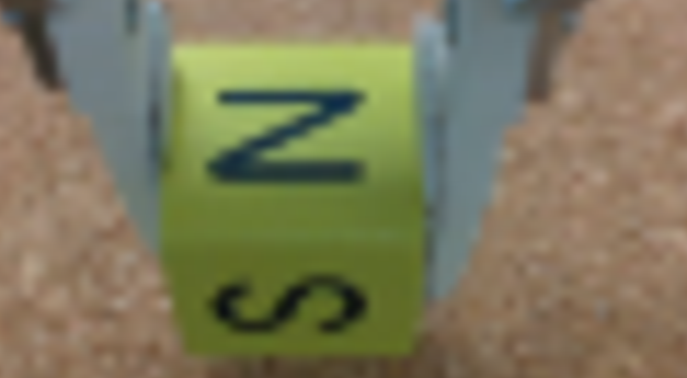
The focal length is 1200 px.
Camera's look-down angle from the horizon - 45 degrees
